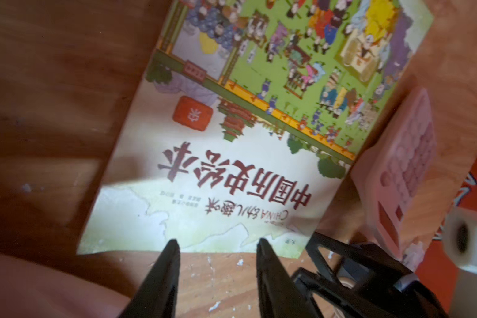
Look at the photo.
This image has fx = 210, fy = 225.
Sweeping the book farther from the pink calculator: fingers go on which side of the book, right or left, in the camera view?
Right
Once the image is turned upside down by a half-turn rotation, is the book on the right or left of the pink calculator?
Right
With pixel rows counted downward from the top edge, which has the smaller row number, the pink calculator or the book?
The book
